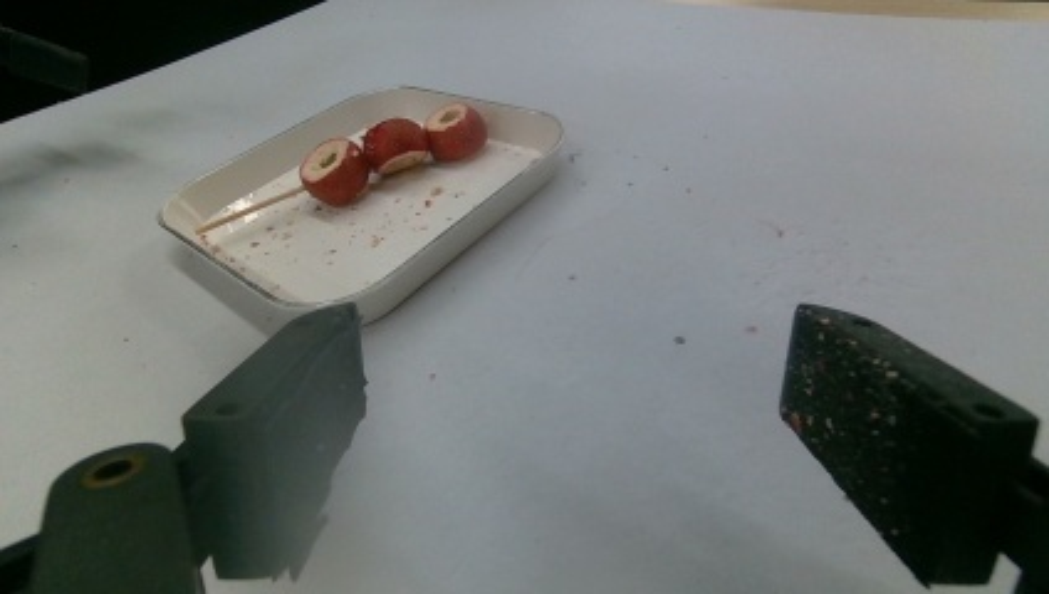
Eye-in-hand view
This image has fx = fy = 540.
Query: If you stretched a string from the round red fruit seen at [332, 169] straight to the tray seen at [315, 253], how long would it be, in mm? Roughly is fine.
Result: 39
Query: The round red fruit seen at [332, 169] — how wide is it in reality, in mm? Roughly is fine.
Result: 29
